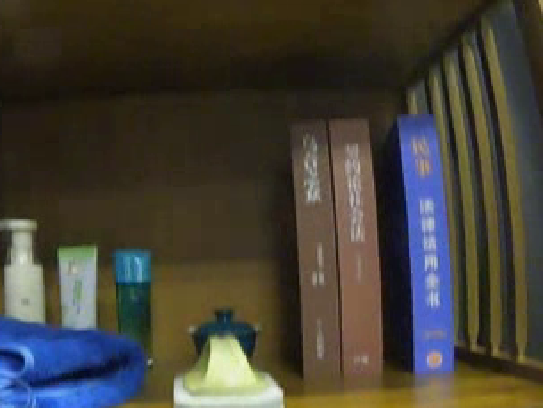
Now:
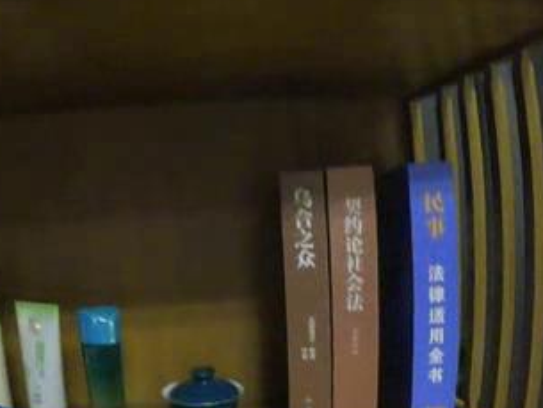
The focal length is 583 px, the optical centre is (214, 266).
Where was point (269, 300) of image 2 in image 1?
[284, 252]
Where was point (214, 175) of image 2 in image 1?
[236, 150]
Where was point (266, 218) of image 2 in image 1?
[279, 178]
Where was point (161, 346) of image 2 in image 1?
[186, 297]
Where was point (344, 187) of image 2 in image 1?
[344, 136]
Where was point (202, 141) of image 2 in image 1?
[225, 122]
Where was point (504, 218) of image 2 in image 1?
[482, 158]
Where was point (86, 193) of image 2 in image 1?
[124, 164]
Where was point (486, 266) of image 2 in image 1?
[474, 209]
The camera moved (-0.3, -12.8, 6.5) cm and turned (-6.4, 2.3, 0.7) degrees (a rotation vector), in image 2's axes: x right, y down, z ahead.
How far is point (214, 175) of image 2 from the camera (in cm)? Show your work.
In image 1: (236, 150)
Lens distortion: too large to triangulate
Depth ≈ 60.8 cm
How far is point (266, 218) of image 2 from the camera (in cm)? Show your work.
In image 1: (279, 178)
Lens distortion: too large to triangulate
Depth ≈ 61.4 cm
